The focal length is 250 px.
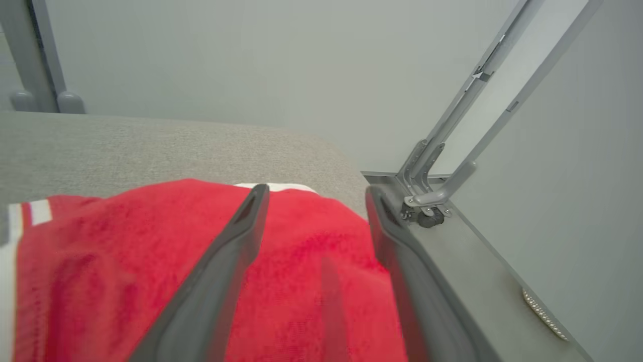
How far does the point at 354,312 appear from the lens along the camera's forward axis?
0.14 m

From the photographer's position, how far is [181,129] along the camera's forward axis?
0.978 feet

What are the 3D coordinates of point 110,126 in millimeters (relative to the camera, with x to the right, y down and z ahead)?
(-228, -57, 264)

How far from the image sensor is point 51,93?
44.2 cm

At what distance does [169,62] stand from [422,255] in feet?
1.90

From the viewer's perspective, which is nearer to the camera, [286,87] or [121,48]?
[121,48]

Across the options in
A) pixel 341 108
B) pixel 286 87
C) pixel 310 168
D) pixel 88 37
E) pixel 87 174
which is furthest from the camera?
pixel 341 108

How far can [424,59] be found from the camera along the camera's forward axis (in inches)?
25.99

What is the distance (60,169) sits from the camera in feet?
0.64

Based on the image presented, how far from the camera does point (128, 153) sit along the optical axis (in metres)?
0.23

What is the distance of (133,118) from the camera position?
28.6 centimetres

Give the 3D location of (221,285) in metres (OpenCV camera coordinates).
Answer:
(-0.026, 0.028, 0.065)

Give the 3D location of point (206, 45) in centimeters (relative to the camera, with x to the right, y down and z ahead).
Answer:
(-22.2, -26.2, 48.3)

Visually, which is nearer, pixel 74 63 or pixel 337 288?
pixel 337 288

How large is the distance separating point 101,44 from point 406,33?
63.7cm

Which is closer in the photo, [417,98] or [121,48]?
[121,48]

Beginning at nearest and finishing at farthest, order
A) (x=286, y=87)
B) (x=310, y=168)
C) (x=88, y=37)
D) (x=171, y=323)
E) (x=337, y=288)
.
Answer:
(x=171, y=323) → (x=337, y=288) → (x=310, y=168) → (x=88, y=37) → (x=286, y=87)

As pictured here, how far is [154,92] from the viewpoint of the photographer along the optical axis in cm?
50.6

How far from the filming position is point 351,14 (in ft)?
1.75

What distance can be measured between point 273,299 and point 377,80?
0.64 m

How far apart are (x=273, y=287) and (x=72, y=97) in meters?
0.59

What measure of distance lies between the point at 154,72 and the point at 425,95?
0.70m

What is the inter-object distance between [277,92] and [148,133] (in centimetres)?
36.7
